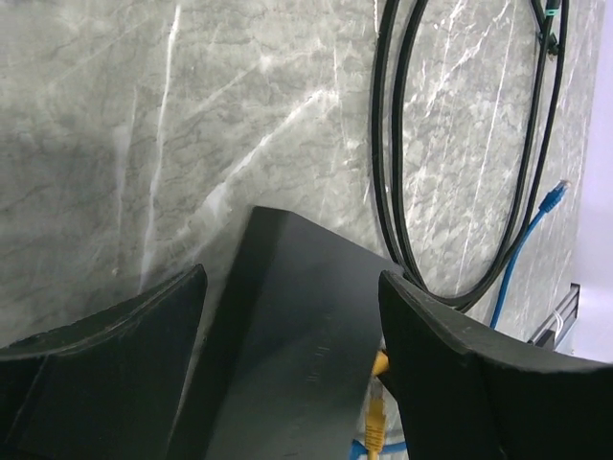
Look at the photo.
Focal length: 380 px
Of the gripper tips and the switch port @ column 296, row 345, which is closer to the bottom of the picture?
The switch port @ column 296, row 345.
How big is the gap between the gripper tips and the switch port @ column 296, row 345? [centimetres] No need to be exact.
Approx. 4 centimetres.
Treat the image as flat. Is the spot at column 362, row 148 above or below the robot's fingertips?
Above.
